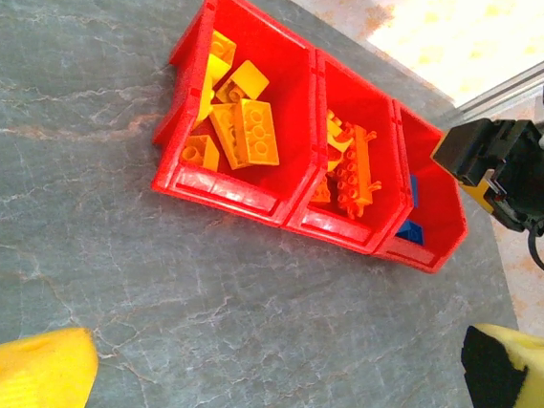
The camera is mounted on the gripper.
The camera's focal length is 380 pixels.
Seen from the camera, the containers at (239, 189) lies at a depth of 30 cm.
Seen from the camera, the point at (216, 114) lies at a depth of 35 cm.
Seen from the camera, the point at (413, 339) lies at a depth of 44 cm.
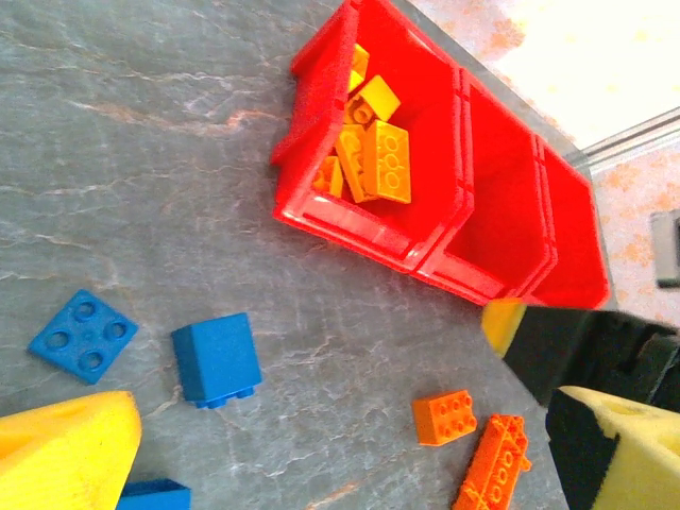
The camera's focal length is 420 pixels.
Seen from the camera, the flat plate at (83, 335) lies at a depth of 18 cm.
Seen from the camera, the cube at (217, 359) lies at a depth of 21 cm.
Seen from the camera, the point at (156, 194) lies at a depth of 24 cm.
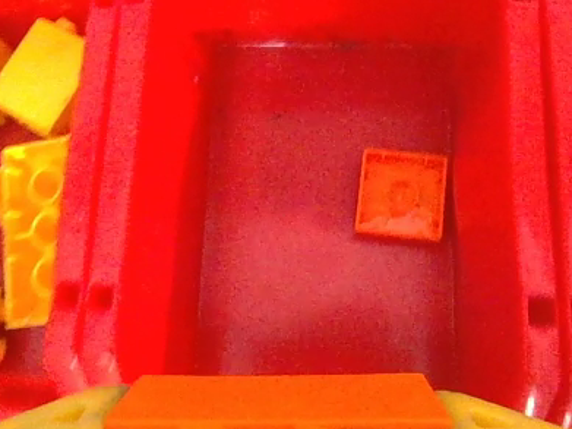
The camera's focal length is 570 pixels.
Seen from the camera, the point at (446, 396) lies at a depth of 9 cm.
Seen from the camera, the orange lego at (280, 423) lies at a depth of 7 cm.
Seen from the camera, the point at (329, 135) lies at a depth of 23 cm.
